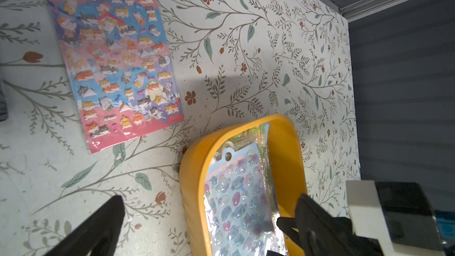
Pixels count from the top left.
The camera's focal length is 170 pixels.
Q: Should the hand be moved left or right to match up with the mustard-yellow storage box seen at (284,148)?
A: right
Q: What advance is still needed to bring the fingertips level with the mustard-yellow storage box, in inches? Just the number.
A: 4.9
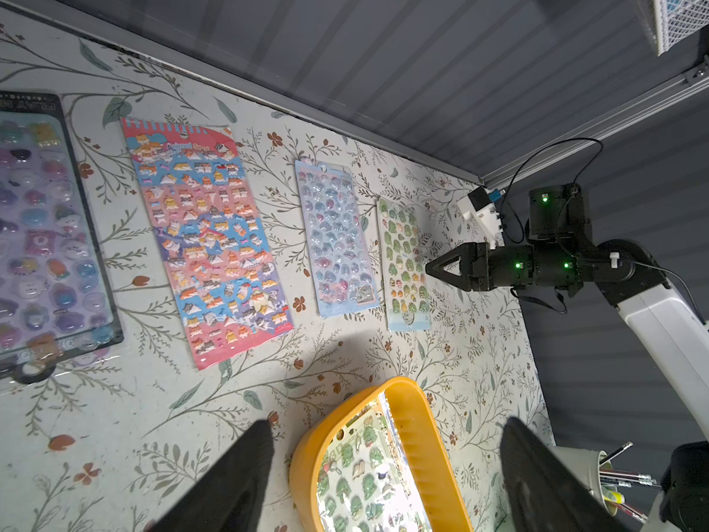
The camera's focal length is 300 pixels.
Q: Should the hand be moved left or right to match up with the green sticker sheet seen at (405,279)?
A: right
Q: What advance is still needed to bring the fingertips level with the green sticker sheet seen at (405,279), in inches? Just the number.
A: 13.8
